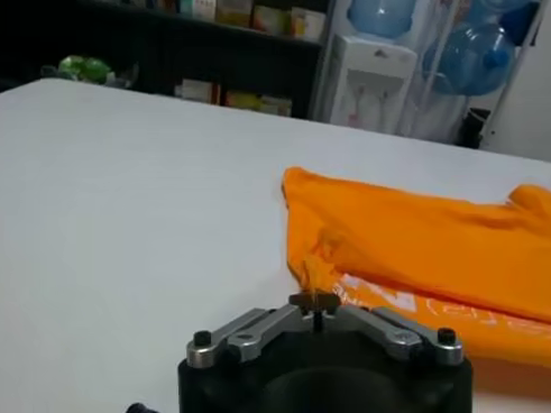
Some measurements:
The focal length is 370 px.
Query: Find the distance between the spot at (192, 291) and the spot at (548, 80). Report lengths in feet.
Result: 7.4 ft
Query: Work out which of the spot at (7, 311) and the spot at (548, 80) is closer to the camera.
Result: The spot at (7, 311)
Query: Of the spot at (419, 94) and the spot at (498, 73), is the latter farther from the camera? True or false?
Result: False
